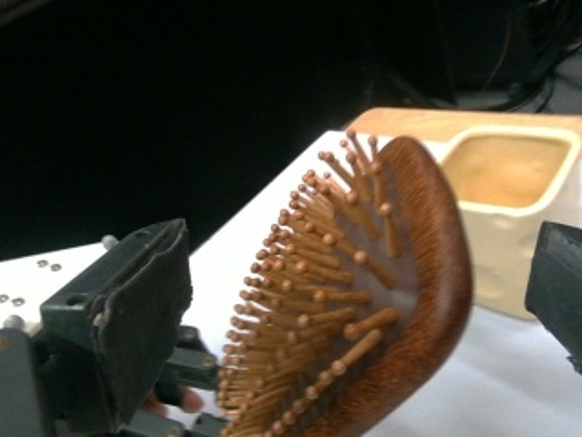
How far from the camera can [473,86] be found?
1542 mm

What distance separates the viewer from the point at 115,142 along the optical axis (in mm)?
1082

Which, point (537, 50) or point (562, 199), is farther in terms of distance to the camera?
point (537, 50)

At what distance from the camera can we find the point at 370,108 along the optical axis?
157.5cm

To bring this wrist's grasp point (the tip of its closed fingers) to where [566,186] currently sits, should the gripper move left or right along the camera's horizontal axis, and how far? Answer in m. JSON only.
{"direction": "right", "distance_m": 0.137}

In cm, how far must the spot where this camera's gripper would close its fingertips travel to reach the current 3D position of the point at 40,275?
14.0

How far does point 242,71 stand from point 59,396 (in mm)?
1275

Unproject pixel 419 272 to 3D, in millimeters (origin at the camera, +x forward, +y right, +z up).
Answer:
(96, 32, -13)

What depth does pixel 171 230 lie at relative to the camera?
0.293 ft

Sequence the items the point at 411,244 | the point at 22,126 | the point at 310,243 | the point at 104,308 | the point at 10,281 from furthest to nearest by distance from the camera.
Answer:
the point at 22,126
the point at 10,281
the point at 310,243
the point at 411,244
the point at 104,308

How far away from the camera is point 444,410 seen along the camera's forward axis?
25.1cm

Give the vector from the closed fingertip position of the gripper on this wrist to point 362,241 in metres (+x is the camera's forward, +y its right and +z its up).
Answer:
(0.002, 0.004, 0.000)

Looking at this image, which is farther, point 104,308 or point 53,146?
point 53,146

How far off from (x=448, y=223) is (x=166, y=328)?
0.230 ft

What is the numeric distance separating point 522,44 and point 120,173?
4.639 ft

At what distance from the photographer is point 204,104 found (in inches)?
47.29

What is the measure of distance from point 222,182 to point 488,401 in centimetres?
115.2

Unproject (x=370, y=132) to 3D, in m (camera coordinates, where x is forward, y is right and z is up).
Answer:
(0.579, 0.118, 0.128)

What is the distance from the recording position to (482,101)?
1.53 meters

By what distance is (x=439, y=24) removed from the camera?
1358mm

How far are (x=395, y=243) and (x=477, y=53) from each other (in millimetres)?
1626

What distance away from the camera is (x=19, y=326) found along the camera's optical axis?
0.15m

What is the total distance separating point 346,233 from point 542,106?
1622 mm

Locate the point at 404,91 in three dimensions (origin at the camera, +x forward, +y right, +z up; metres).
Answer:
(1.520, 0.447, 0.496)

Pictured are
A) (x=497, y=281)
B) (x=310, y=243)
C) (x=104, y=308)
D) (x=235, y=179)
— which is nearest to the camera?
(x=104, y=308)

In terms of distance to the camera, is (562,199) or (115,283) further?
(562,199)

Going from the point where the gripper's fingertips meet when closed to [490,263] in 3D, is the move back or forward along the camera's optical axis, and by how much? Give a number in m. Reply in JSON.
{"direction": "forward", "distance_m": 0.129}
